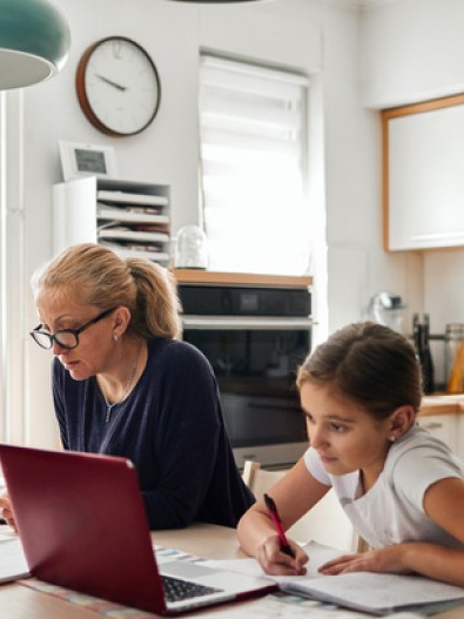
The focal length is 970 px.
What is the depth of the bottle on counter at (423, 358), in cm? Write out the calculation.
Edges: (419, 312), (427, 394)
Physical span ≈ 37.6 cm
Span in pixels = √((427 - 419)² + (394 - 312)²) = 82 px
Distance = focal length · physical span / span in pixels = 970 · 37.6 / 82 = 444.8 cm
